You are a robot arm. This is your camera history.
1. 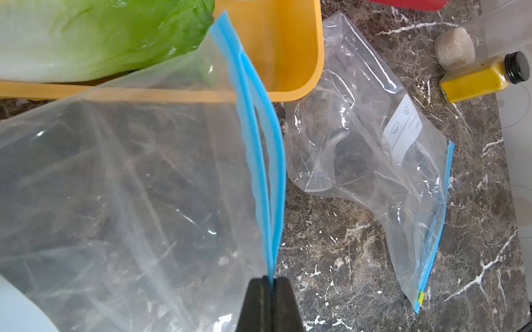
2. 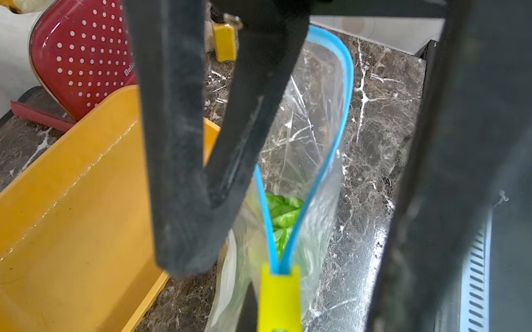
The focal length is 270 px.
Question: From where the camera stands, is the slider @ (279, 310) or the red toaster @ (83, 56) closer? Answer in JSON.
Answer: {"value": "slider"}

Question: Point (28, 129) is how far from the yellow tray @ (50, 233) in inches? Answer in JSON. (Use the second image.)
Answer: {"value_in": 8.1}

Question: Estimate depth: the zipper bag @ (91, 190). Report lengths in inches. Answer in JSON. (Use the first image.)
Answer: {"value_in": 8.8}

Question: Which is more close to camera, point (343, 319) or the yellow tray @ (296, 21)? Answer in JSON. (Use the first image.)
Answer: {"value": "yellow tray @ (296, 21)"}

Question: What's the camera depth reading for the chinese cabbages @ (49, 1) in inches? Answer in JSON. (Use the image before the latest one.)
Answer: {"value_in": 5.6}

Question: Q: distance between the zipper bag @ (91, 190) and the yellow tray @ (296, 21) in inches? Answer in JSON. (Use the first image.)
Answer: {"value_in": 9.5}

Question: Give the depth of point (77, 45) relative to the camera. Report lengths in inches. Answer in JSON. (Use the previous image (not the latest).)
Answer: {"value_in": 6.0}

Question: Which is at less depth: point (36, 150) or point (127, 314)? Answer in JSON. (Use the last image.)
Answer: {"value": "point (127, 314)"}

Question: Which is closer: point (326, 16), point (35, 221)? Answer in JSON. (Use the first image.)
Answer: {"value": "point (35, 221)"}

